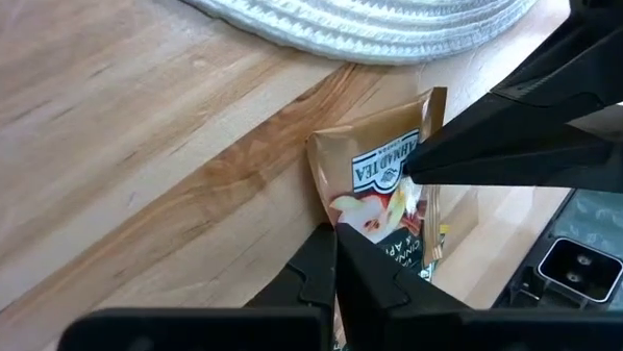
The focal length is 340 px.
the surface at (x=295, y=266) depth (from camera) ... 7.4 centimetres
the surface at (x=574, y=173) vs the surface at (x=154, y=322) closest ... the surface at (x=154, y=322)
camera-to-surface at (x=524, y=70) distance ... 10.9 centimetres
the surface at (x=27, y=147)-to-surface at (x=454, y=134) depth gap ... 6.2 centimetres
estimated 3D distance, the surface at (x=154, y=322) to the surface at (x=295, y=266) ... 4.2 centimetres
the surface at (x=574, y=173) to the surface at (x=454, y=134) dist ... 3.6 centimetres
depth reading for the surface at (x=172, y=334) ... 3.4 centimetres
